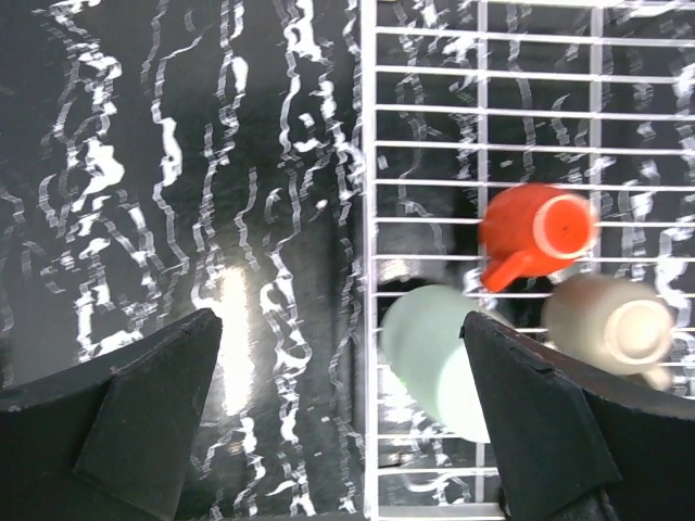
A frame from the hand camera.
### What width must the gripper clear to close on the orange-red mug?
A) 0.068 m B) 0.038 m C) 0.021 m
A

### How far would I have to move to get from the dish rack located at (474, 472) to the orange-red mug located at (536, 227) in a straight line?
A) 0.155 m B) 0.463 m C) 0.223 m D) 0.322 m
C

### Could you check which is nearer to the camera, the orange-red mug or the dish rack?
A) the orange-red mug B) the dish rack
A

